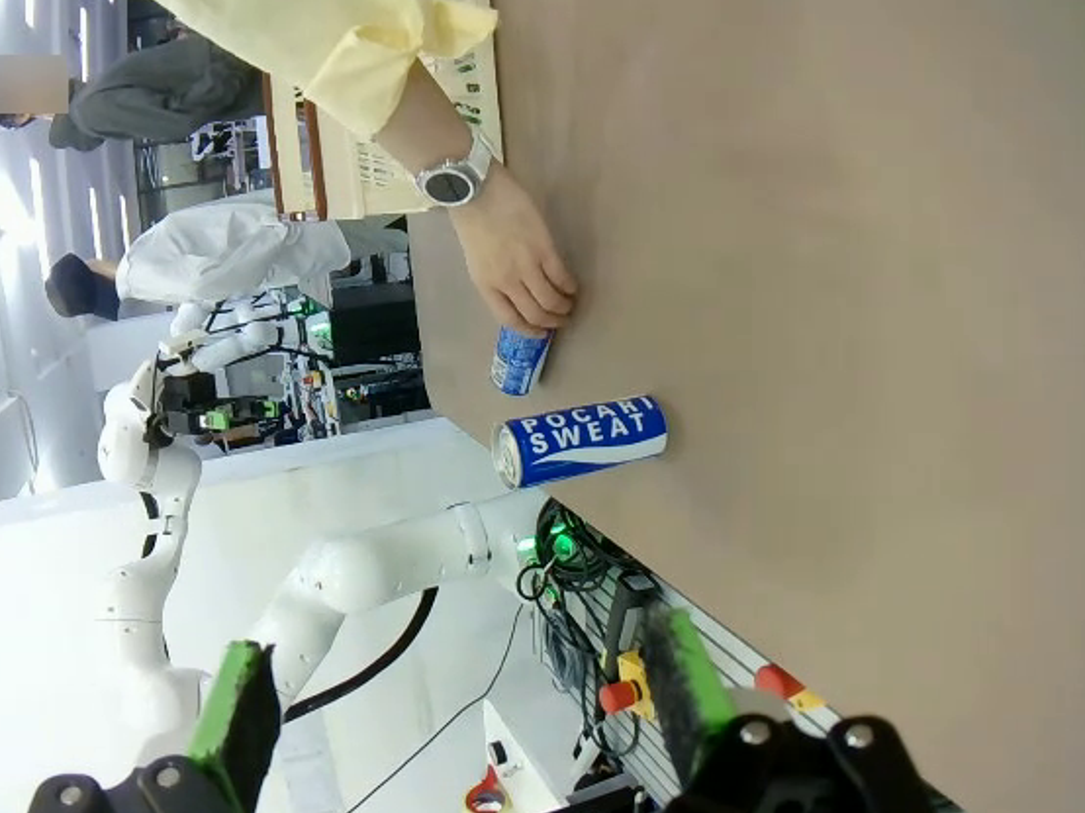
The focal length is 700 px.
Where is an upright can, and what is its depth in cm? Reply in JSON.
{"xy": [584, 437], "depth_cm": 51.4}
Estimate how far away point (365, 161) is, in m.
0.661
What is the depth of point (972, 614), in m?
0.291
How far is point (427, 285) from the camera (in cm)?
105.0
